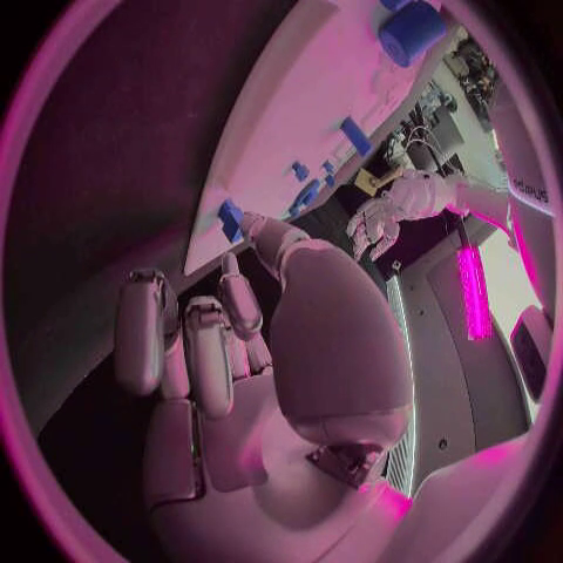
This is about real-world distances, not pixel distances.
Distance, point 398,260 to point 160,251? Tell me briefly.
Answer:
Straight-line distance, point 398,260 to point 160,251: 340.6 centimetres.
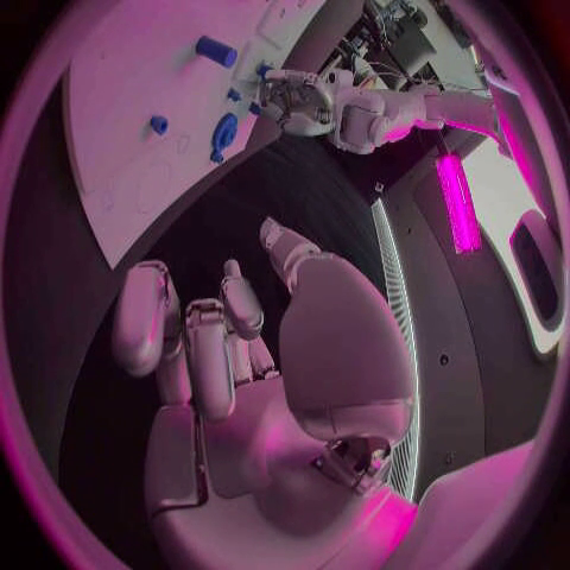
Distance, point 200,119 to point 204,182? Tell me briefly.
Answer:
Straight-line distance, point 200,119 to point 204,182: 16.5 centimetres.
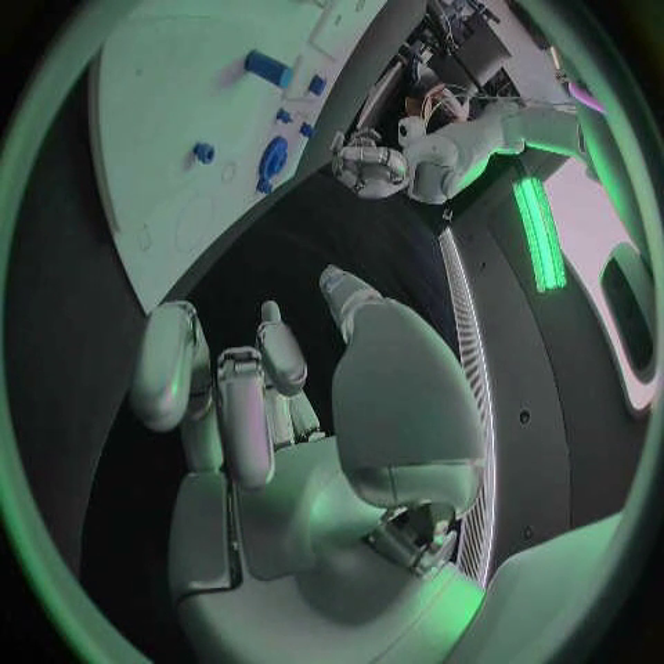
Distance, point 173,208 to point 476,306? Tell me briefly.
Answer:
Straight-line distance, point 173,208 to point 476,306: 227.1 centimetres.
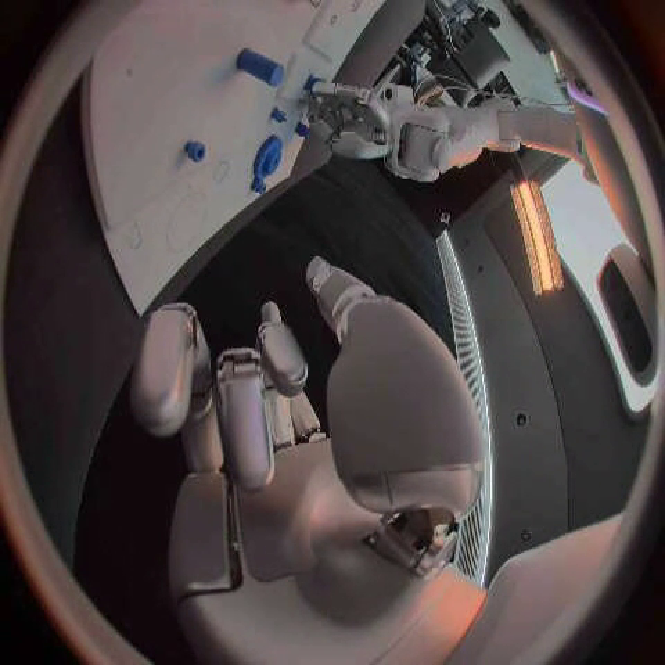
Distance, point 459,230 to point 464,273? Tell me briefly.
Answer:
Straight-line distance, point 459,230 to point 464,273: 82.9 centimetres.
